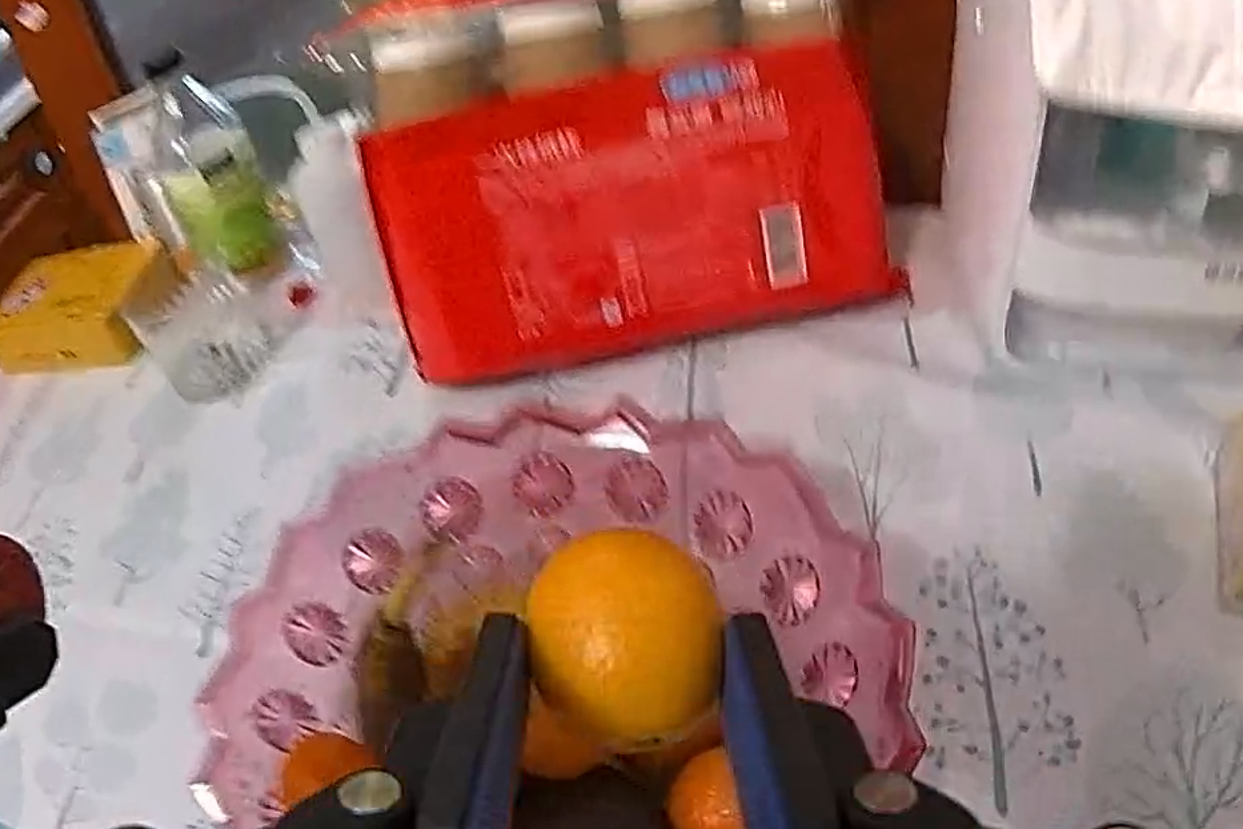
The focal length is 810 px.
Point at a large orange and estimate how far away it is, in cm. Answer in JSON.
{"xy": [622, 616], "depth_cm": 11.2}
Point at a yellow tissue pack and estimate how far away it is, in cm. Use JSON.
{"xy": [60, 316], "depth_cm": 53.6}
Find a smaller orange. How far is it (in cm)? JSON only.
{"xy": [704, 815], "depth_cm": 25.1}
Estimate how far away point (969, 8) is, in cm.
36.1
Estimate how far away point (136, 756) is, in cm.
34.0
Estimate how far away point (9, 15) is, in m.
0.50
